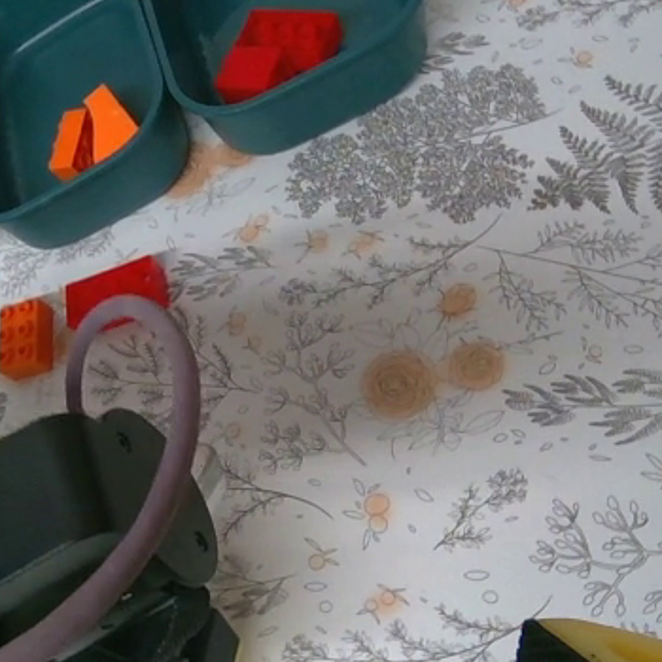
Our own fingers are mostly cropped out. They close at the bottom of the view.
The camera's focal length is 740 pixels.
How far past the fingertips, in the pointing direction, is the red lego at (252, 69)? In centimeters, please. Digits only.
43.6
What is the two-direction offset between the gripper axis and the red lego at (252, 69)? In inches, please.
right by 0.8, up by 2.0
